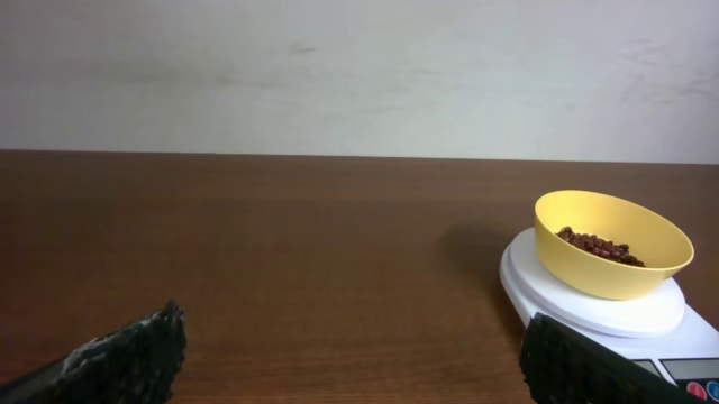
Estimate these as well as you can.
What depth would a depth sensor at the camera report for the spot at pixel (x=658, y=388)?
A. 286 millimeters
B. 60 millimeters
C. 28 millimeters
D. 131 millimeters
B
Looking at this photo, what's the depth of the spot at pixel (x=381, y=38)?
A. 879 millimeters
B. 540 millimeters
B
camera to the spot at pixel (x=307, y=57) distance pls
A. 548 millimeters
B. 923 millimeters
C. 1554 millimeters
A
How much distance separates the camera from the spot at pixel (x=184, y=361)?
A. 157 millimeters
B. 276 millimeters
B
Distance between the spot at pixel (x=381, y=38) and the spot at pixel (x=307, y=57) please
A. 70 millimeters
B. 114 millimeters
B
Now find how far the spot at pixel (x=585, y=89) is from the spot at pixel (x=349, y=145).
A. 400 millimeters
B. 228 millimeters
A
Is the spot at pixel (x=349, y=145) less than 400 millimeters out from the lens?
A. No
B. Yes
A
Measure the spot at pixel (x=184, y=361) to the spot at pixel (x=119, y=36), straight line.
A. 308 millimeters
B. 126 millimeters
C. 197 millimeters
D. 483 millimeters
D
